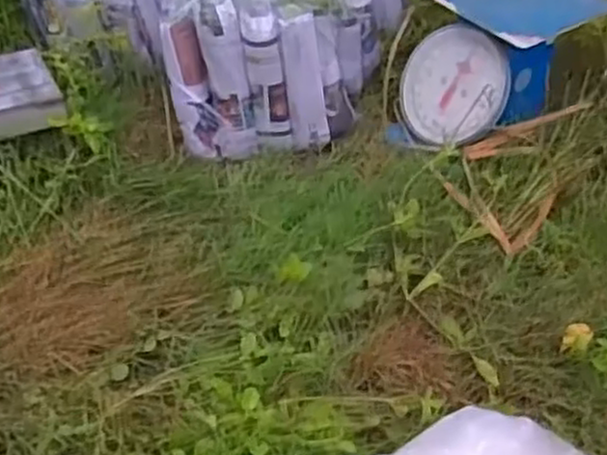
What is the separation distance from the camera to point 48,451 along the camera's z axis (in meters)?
0.89

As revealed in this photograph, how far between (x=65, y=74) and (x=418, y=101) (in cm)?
59.5

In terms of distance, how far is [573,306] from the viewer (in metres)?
1.03

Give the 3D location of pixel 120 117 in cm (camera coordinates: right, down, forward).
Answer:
(-30.5, -18.5, 133.9)

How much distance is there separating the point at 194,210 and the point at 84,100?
336 millimetres

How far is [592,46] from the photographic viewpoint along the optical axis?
4.532 ft

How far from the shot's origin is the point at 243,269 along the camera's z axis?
105.2cm

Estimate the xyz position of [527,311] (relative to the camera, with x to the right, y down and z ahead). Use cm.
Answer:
(30.7, 11.6, 100.8)

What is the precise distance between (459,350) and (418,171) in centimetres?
31.9

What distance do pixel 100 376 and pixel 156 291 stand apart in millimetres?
145

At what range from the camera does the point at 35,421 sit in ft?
3.01

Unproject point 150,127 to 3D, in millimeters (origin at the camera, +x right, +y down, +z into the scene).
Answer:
(-263, -172, 1376)

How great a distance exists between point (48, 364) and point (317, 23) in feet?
2.11

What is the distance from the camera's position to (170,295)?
106.1 centimetres

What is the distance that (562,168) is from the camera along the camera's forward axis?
45.01 inches

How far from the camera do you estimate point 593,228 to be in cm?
104.8

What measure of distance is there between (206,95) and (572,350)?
697 mm

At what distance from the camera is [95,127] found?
1.21m
